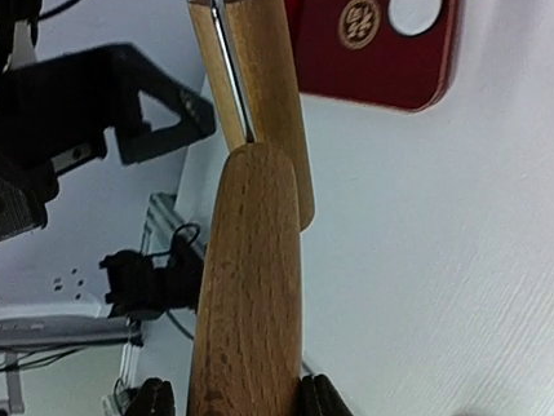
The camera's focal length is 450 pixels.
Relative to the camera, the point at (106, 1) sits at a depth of 0.553 meters.
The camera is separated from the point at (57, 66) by 0.193 meters.
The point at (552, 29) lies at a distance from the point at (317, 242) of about 0.305 meters.
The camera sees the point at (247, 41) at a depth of 0.123 meters.
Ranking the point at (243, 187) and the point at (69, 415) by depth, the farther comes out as the point at (69, 415).
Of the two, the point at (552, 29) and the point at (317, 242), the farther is the point at (317, 242).
